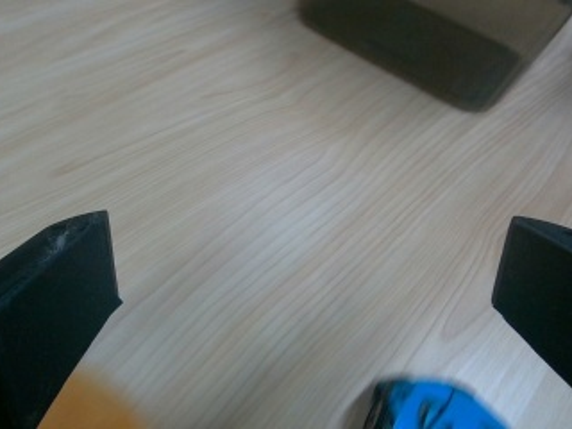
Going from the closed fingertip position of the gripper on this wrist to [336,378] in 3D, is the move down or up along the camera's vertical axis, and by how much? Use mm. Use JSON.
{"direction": "down", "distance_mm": 72}

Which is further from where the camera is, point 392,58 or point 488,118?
point 392,58

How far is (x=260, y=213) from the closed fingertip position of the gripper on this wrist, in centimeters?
12.5

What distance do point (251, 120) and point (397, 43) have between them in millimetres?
174

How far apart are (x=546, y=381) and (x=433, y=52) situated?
0.922 ft

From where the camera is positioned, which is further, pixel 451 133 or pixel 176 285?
pixel 451 133

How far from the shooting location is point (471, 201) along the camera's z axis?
0.263 meters

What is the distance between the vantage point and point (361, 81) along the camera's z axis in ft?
1.059

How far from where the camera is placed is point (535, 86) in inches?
13.64

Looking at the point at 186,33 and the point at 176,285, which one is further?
the point at 186,33

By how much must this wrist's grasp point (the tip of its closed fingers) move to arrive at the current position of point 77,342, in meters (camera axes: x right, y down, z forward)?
(-0.043, 0.016, -0.044)

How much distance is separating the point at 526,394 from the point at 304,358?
0.364 ft

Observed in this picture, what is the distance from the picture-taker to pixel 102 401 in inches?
6.70

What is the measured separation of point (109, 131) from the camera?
0.260 meters

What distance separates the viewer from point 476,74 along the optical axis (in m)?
0.347

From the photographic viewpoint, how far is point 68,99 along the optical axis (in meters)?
0.273

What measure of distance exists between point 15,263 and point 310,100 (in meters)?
0.265

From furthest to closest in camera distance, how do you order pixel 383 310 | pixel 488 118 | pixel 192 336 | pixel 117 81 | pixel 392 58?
pixel 392 58 → pixel 488 118 → pixel 117 81 → pixel 383 310 → pixel 192 336

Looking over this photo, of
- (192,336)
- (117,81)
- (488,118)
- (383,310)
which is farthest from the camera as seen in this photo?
(488,118)

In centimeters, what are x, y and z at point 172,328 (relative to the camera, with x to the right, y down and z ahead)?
(-5.7, 5.7, 19.2)

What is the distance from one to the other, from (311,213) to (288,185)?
0.084ft

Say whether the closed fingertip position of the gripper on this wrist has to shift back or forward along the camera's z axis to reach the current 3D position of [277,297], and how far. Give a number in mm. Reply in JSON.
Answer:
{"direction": "forward", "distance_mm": 95}

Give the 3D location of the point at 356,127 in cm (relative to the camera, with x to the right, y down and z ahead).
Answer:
(5.2, -6.4, 29.0)

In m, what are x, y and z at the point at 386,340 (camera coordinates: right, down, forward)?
(0.052, 0.065, 0.203)

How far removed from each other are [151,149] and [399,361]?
7.78 inches

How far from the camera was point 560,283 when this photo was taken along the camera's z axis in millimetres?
73

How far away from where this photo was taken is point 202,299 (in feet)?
0.664
